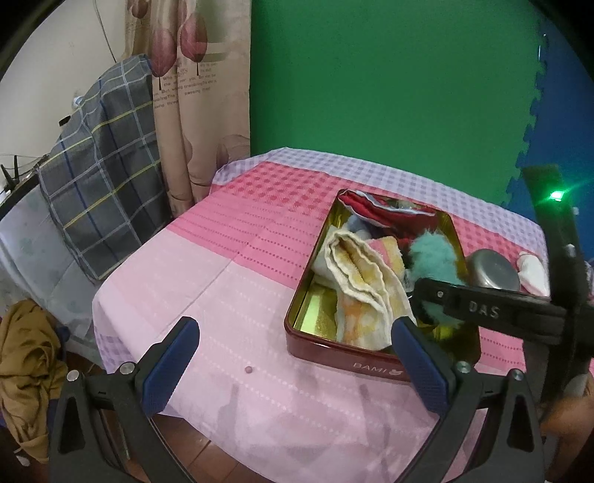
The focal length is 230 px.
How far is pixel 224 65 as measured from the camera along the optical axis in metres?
0.400

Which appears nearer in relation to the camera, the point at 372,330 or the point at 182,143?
the point at 372,330

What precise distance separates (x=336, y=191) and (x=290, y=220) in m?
0.127

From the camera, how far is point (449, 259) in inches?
7.04

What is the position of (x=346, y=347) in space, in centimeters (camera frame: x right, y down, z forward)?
(3.7, 6.9, 15.6)

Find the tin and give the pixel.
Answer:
[308, 294]

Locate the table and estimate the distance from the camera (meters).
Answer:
(230,282), 0.265 meters

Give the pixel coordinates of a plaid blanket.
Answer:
[100, 201]

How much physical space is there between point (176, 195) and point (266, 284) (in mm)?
439

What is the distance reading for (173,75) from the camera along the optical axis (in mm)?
343

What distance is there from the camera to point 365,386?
6.84 inches

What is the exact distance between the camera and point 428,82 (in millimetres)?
342

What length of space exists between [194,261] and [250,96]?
0.567 meters

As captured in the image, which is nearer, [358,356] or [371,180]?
[358,356]

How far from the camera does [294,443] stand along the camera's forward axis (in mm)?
139

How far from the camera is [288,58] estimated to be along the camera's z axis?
447 mm

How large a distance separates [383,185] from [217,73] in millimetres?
480

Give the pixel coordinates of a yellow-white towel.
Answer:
(360, 275)

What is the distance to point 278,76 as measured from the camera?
1.634 ft

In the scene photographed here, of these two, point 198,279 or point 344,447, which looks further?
point 198,279

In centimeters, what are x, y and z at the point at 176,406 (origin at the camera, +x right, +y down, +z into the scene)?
(-11.1, 14.1, 15.5)
